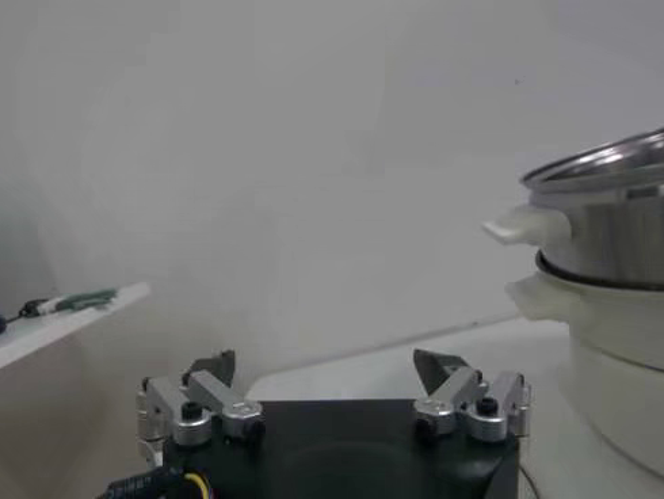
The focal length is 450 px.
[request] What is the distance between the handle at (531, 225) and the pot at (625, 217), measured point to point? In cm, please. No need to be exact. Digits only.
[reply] 6
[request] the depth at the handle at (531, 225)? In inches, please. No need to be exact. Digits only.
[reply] 12
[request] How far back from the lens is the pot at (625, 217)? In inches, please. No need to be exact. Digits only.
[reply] 10
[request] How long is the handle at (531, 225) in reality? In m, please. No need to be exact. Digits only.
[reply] 0.06
